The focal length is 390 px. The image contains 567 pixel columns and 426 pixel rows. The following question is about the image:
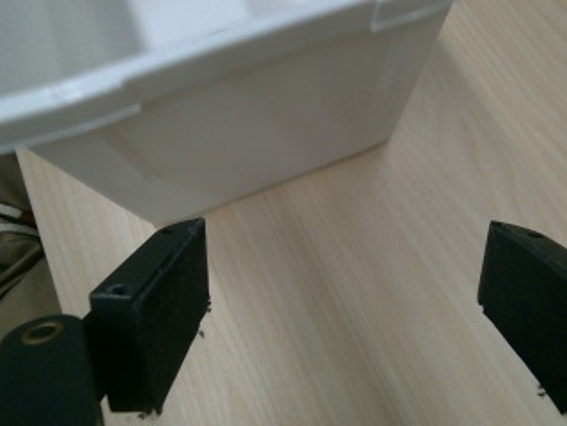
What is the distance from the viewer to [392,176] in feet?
0.737

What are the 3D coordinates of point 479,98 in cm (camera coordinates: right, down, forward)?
(12.5, -7.3, 23.7)

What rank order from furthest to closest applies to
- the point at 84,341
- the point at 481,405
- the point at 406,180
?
the point at 406,180 > the point at 481,405 > the point at 84,341

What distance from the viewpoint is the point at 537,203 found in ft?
0.705

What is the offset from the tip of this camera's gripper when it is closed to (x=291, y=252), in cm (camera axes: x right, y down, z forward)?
(-1.1, 1.4, 10.3)

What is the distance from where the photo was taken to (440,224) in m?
0.214

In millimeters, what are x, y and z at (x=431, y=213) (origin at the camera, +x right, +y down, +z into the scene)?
(85, 0, 216)

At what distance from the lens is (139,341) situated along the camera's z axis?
67 millimetres

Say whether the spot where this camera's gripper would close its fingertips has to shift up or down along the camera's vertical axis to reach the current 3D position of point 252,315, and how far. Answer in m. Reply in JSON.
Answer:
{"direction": "down", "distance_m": 0.046}

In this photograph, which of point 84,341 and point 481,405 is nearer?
point 84,341

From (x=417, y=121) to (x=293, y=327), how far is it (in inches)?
5.68

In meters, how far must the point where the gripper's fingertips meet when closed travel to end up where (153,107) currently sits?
0.068

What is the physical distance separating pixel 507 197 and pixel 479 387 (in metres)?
0.106

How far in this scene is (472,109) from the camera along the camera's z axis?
0.235 meters

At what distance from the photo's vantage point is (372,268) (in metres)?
0.209

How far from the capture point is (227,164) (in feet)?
0.581

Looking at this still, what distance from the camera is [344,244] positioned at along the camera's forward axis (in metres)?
0.214

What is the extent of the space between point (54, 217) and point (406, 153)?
211 millimetres

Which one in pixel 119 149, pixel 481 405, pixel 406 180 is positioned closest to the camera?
pixel 119 149

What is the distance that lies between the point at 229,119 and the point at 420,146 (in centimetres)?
13.5

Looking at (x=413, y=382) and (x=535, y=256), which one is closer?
(x=535, y=256)

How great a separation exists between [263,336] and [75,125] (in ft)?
0.453

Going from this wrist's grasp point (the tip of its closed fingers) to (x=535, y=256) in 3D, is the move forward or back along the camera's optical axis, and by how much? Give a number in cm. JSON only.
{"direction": "back", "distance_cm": 3.5}

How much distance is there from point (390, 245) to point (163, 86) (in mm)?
150

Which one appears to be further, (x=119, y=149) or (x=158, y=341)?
(x=119, y=149)

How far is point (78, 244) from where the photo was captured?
224 mm

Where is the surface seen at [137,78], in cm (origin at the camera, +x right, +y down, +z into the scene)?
(-3.7, -3.4, 9.9)
